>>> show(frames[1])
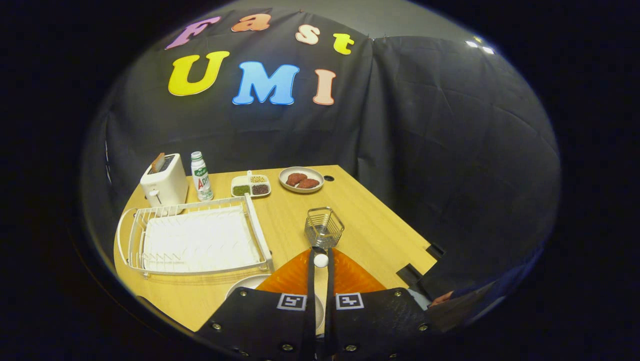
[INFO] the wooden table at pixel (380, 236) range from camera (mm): 506
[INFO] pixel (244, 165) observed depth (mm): 849
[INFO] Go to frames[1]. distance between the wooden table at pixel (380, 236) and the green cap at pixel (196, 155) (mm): 655
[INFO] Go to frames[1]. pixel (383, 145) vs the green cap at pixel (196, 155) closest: green cap at pixel (196, 155)
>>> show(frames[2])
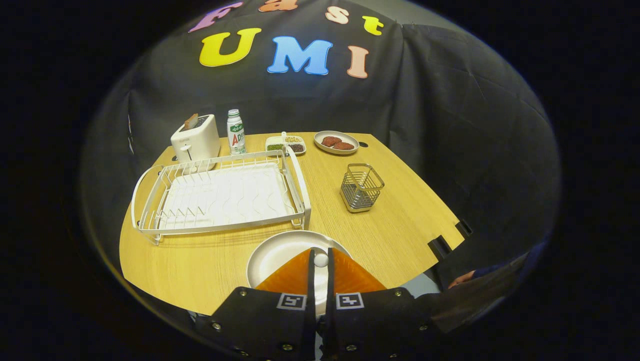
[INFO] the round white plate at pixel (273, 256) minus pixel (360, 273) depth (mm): 191
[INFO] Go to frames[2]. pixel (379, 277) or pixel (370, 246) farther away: pixel (370, 246)
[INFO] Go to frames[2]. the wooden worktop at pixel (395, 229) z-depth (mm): 389
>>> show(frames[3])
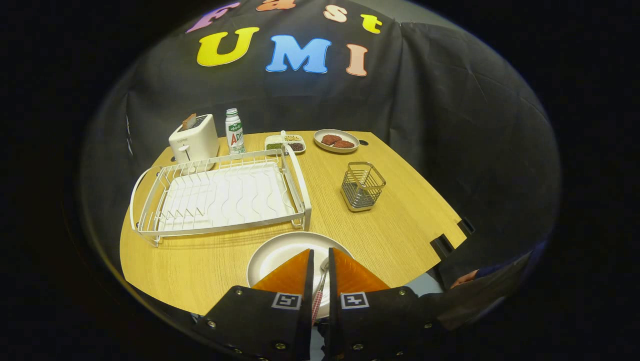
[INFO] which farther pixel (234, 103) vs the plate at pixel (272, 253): pixel (234, 103)
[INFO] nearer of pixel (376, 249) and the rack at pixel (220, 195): pixel (376, 249)
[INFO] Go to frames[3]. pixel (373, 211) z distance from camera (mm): 429
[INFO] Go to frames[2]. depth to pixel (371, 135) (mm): 1022
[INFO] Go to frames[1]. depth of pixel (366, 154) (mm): 1200
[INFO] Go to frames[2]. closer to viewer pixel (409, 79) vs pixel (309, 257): pixel (309, 257)
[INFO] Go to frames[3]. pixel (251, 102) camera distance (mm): 676
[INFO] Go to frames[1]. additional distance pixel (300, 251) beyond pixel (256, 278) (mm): 128
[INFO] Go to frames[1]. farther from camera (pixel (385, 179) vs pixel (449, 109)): pixel (385, 179)
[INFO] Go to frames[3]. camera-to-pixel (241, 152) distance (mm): 479
